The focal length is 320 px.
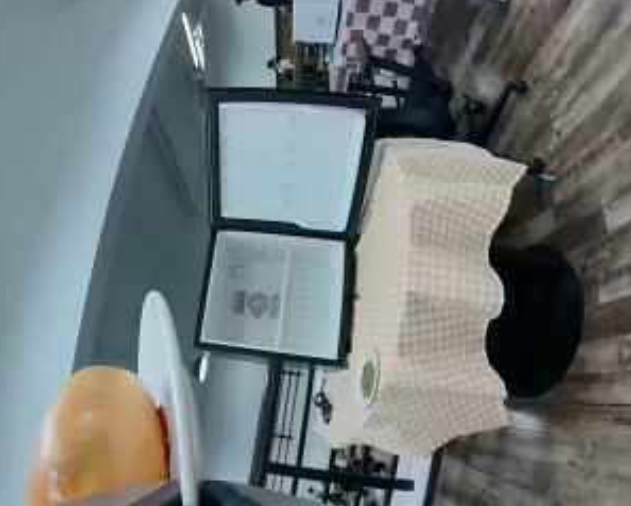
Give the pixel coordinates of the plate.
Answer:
(179, 409)

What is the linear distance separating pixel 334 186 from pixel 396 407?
2.048ft

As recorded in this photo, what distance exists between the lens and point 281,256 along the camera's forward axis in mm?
1236

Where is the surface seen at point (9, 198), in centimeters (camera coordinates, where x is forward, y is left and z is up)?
(182.2, 231.4, 59.6)

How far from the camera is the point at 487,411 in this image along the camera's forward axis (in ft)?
2.326

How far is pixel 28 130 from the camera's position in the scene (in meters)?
2.084

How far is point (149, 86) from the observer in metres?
2.390

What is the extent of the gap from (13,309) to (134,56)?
2.449 meters

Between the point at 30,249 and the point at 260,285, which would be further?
the point at 30,249

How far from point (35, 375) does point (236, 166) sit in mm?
1847

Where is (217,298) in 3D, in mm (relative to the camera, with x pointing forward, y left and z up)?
(1082, 334, -154)

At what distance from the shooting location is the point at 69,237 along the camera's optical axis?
177.2cm

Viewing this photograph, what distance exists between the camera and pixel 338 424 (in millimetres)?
982

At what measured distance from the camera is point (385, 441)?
0.790m

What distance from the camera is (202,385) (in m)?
4.594

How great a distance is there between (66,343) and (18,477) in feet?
3.378

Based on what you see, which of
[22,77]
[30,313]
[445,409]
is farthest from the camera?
[22,77]

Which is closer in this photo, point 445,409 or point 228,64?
point 445,409
